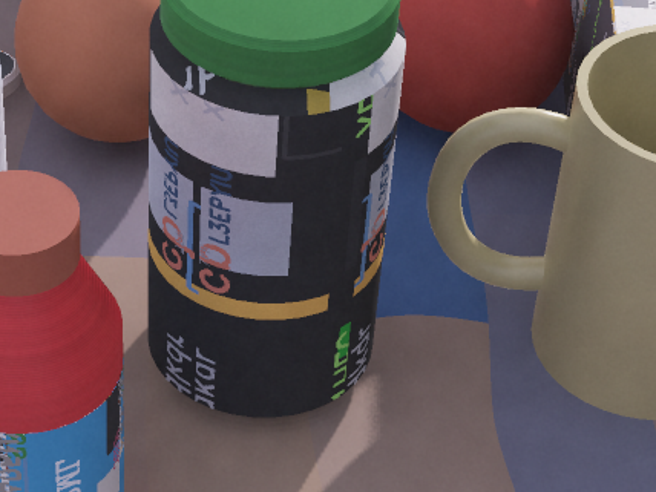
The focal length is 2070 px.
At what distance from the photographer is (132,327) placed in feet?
2.047

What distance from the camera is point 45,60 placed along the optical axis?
649 mm

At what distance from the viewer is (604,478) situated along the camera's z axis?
591mm

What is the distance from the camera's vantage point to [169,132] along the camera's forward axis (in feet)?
1.767

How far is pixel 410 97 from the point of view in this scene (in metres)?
0.675

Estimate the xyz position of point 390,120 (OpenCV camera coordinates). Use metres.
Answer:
(0.016, -0.033, 0.543)

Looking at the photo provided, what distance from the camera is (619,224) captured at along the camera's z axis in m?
0.567

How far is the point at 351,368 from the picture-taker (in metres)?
0.597

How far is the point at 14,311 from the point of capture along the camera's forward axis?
478mm

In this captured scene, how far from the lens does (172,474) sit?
0.582m
